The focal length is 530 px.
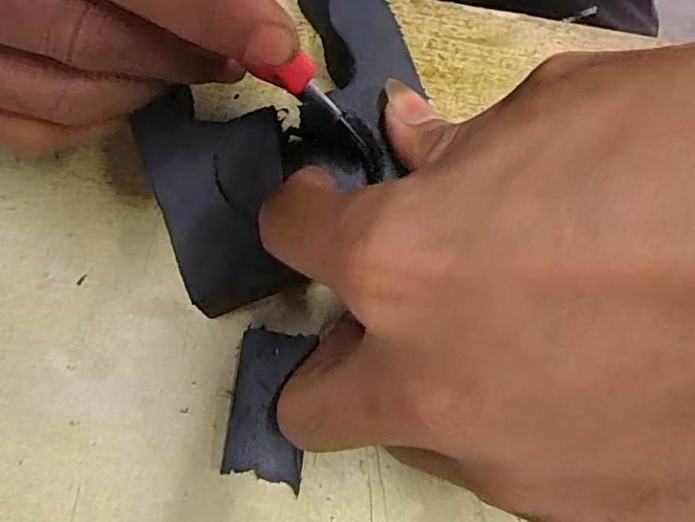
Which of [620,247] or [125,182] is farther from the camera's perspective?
[125,182]

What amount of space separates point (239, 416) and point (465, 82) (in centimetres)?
13.4

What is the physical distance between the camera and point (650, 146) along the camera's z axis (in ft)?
0.224

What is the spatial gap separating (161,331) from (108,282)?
22 millimetres

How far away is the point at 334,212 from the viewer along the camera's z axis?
9.3cm

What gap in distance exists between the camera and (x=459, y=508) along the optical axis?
14.1 centimetres

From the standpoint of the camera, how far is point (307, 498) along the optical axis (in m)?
0.140

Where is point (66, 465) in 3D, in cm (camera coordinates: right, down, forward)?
(-7.5, 5.4, 14.1)

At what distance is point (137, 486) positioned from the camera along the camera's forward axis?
14.0cm

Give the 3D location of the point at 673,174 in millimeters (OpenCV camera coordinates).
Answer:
(41, -11, 67)

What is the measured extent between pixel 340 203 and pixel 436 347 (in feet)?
0.098

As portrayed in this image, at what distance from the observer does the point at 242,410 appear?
0.143 m

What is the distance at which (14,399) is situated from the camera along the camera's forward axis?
5.75 inches

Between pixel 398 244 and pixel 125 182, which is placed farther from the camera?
pixel 125 182

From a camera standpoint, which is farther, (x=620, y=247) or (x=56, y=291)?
(x=56, y=291)

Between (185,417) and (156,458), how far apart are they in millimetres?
13

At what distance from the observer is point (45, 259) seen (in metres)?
0.160

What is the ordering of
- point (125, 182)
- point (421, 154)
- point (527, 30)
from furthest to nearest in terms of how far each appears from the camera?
point (527, 30) > point (125, 182) > point (421, 154)

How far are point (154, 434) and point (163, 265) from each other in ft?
0.160

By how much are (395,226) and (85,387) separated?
4.42 inches

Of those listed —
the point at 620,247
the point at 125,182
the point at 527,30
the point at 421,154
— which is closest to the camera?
the point at 620,247

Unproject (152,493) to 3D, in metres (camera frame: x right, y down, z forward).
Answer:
(-0.051, 0.061, 0.140)

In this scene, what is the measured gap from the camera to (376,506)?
140mm
